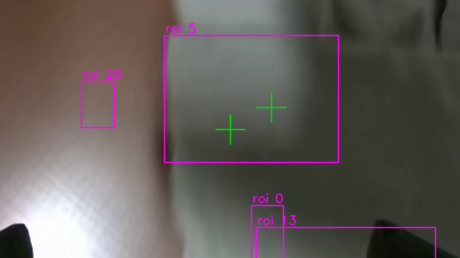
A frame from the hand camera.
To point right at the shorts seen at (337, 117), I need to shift 7 cm right and 0 cm up.
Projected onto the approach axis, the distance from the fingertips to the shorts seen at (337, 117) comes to 9 cm.
